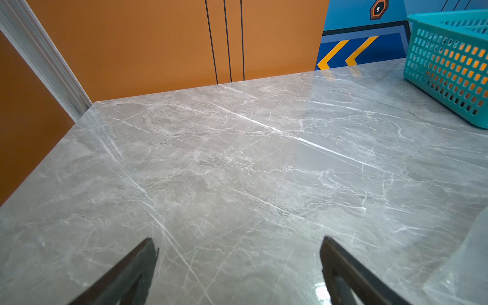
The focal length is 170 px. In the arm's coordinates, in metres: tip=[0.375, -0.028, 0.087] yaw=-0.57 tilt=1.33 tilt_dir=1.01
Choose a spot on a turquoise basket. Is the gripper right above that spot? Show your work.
Turquoise basket: at (438, 76)
Going straight down, the gripper lands at: (243, 285)
Error right in the image ≈ 0.343 m
Error up in the image ≈ 0.259 m
Image right, in the arm's axes = (cos(yaw), sin(yaw)) = (cos(-0.57), sin(-0.57)) = (0.842, -0.540)
Image up, in the arm's axes = (-sin(yaw), cos(yaw)) = (0.540, 0.842)
Move = error right × image right + error up × image up = 0.343 × (0.842, -0.540) + 0.259 × (0.540, 0.842) = (0.429, 0.033) m
Target = tip + move = (0.375, -0.028) + (0.429, 0.033) = (0.804, 0.005) m
Length of the move = √(0.429² + 0.033²) = 0.430 m
Lined up (within 0.02 m)? 0.430 ≥ 0.02, so no
